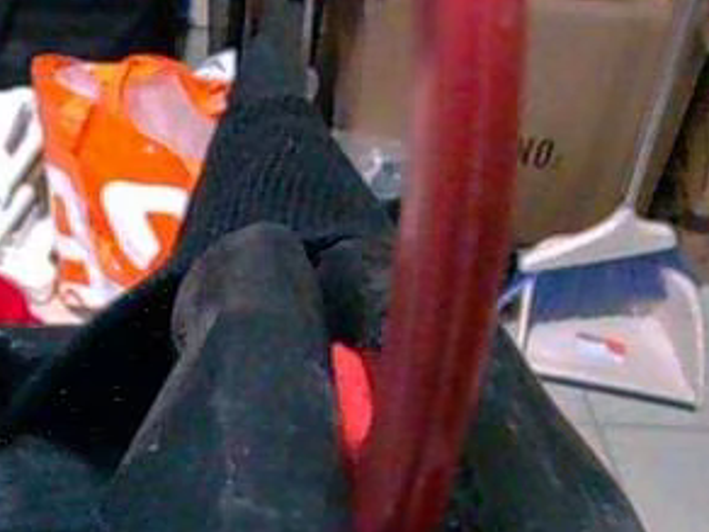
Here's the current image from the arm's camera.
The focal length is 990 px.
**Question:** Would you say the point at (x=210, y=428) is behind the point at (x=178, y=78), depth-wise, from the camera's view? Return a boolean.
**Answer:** false

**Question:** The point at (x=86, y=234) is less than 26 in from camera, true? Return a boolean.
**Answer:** false

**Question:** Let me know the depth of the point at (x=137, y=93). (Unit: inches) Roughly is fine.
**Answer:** around 42 in

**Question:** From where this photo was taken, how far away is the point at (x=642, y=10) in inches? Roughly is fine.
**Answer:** around 45 in

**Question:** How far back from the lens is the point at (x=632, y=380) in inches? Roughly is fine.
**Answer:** around 45 in

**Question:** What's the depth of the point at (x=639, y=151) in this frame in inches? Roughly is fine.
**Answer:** around 44 in

